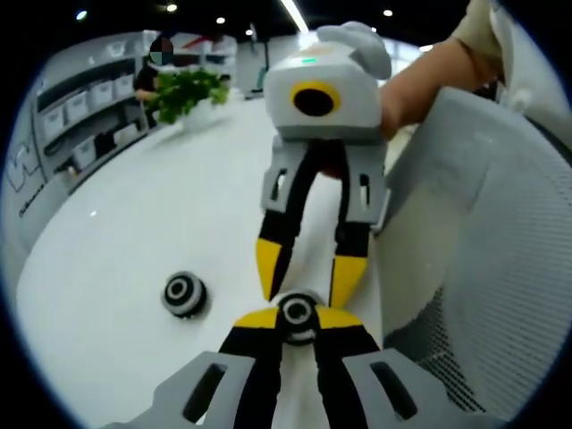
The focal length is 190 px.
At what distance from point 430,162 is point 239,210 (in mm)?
238

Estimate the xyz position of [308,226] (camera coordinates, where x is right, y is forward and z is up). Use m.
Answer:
(0.017, 0.213, -0.007)

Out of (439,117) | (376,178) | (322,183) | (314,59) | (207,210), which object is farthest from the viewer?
(322,183)

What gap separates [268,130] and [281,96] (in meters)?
0.491

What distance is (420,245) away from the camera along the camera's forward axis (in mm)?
164

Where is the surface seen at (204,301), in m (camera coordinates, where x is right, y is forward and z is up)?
(-0.075, 0.138, -0.069)

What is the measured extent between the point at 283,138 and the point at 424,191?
0.158m

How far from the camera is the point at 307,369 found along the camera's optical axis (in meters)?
0.105

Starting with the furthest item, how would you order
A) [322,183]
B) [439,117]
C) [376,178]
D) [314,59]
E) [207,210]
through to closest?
[322,183] > [207,210] > [439,117] > [376,178] > [314,59]

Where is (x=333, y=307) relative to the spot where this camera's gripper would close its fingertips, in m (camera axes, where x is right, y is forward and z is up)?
(0.023, 0.001, 0.000)

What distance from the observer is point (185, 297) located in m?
0.128

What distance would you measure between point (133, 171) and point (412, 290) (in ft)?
2.281

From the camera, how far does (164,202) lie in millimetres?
267

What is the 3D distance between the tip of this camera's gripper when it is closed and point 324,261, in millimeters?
69

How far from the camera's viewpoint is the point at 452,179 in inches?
5.38

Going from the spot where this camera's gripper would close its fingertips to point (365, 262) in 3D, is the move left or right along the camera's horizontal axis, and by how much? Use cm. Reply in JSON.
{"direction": "right", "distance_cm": 4.1}

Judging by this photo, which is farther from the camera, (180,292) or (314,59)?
(180,292)

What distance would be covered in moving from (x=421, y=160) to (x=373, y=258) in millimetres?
126

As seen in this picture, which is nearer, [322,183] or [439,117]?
[439,117]

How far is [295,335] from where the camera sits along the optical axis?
10.9 cm

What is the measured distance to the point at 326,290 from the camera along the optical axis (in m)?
0.154

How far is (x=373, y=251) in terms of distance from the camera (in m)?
0.182

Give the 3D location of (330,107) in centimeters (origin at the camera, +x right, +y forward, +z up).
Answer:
(2.1, 9.2, 6.3)

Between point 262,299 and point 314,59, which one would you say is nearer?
point 314,59

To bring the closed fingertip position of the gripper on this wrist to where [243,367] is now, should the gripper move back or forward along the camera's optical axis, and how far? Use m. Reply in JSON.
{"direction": "back", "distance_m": 0.065}

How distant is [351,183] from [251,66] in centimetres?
467.3

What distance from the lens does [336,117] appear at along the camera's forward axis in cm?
10.0
